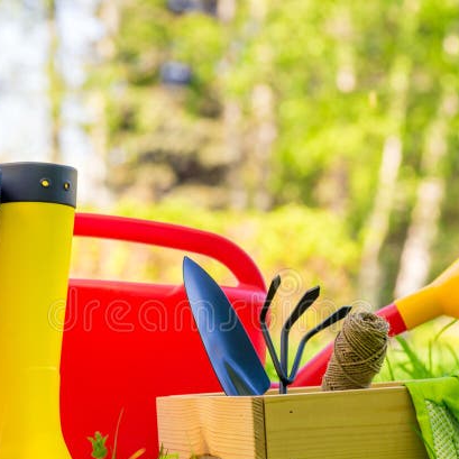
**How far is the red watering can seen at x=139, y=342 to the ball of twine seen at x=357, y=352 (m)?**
about 0.208 metres

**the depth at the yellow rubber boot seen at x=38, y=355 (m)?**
about 1.086 metres

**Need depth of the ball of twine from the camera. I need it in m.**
about 1.046 metres

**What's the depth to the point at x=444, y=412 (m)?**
about 1.016 metres

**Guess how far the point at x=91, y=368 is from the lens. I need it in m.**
about 1.156 metres

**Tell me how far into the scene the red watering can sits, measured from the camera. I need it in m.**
about 1.163 metres

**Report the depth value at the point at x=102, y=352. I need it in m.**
about 1.158 metres

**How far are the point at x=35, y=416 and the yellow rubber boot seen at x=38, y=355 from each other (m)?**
about 0.049 metres

